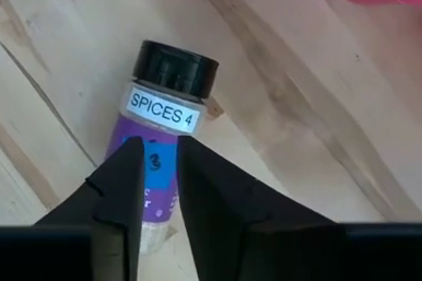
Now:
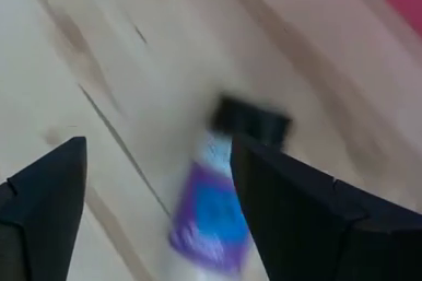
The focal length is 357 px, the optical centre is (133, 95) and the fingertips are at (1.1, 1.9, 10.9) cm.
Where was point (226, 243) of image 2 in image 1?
[154, 193]
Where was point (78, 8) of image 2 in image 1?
out of view
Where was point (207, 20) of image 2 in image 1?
out of view
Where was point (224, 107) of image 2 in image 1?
[150, 54]
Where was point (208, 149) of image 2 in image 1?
[133, 100]
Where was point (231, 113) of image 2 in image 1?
[156, 60]
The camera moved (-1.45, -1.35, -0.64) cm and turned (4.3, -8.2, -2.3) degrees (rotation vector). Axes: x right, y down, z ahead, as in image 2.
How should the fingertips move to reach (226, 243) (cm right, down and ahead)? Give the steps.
Same point in image 1: (154, 193)
Lens distortion: small, but there's too little parallax to triangulate reliably
Depth by eye ≈ 18.3 cm
Right of the camera = (x − centre x) × depth / focal length = (226 − 133) × 18.3 / 357 = 4.8 cm
Down from the camera = (y − centre y) × depth / focal length = (243 − 95) × 18.3 / 357 = 7.6 cm
Offset = (right, down, depth) − fingertips = (4.8, 7.6, 18.3) − (1.1, 1.9, 10.9) = (3.7, 5.7, 7.4) cm
Between the fingers? no
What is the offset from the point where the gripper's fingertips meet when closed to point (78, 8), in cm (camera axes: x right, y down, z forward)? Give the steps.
Same point in image 1: out of view, so can't triangulate
Depth by eye ≈ 25.5 cm
Right of the camera = (x − centre x) × depth / focal length = (78 − 133) × 25.5 / 357 = -3.9 cm
Down from the camera = (y − centre y) × depth / focal length = (8 − 95) × 25.5 / 357 = -6.2 cm
Offset = (right, down, depth) − fingertips = (-3.9, -6.2, 25.5) − (1.1, 1.9, 10.9) = (-5.0, -8.1, 14.6) cm
Between the fingers? no
